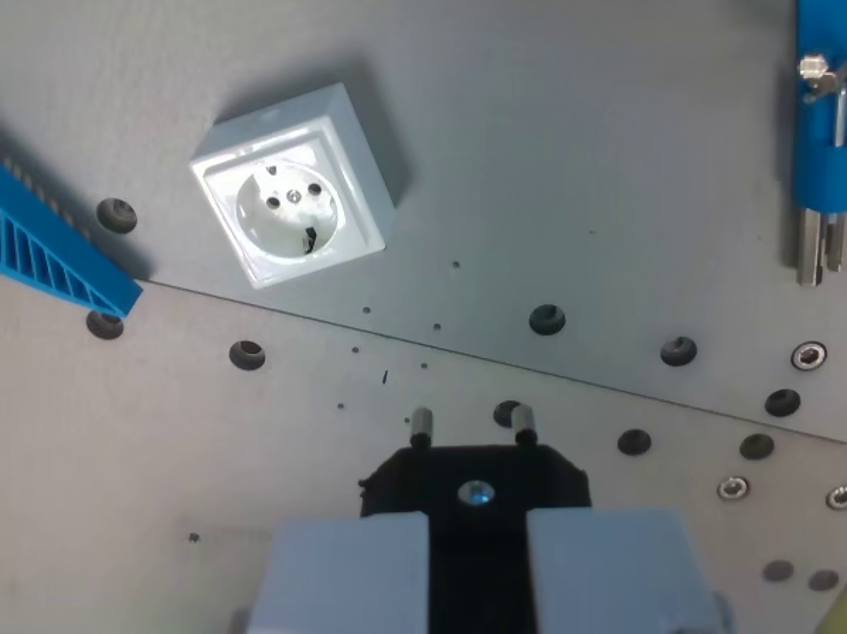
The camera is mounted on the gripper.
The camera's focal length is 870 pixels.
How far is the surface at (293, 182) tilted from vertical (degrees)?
About 70°
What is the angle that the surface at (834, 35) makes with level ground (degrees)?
About 3°
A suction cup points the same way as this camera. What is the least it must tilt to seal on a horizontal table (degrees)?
About 30°
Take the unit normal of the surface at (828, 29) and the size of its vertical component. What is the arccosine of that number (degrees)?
About 4°
